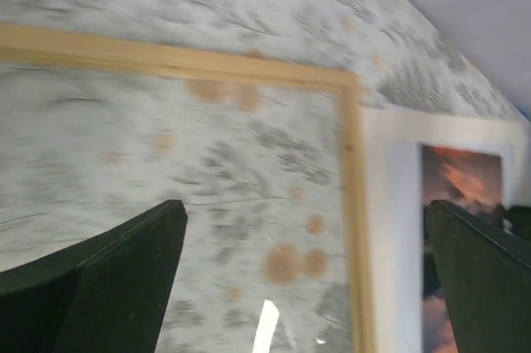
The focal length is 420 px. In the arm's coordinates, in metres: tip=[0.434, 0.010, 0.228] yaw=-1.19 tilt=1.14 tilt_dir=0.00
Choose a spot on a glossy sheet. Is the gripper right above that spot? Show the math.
Glossy sheet: at (48, 150)
Spot straight below the gripper: (136, 203)
Error right in the image ≈ -0.060 m
Error up in the image ≈ 0.036 m
Image right, in the arm's axes = (cos(yaw), sin(yaw)) = (cos(-1.19), sin(-1.19)) = (0.372, -0.928)
Image up, in the arm's axes = (-sin(yaw), cos(yaw)) = (0.928, 0.372)
Move = error right × image right + error up × image up = -0.060 × (0.372, -0.928) + 0.036 × (0.928, 0.372) = (0.011, 0.069) m
Goal = tip + move = (0.434, 0.010) + (0.011, 0.069) = (0.445, 0.079) m
Distance to move = √(0.011² + 0.069²) = 0.070 m
Lined up (within 0.02 m)? 0.070 ≥ 0.02, so no
